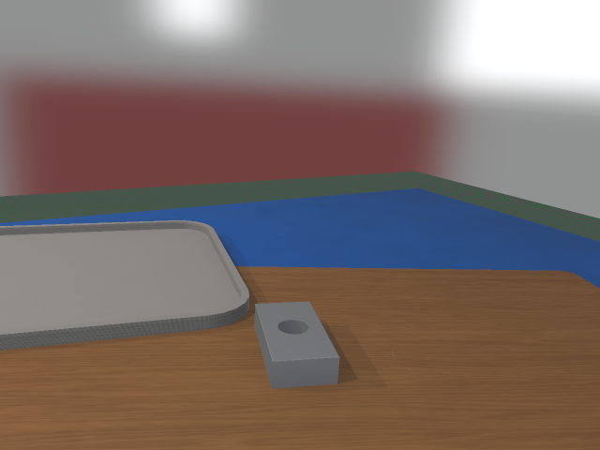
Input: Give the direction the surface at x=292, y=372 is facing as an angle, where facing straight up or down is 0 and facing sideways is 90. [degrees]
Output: 90°
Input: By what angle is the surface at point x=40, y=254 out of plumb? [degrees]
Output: 90°
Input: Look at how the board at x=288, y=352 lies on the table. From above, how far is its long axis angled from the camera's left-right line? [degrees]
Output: 78°
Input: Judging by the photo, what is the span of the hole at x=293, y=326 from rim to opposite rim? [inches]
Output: 0.8 in
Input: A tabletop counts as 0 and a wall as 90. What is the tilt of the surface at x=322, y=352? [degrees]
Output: 1°
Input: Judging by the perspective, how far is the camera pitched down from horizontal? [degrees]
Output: 16°
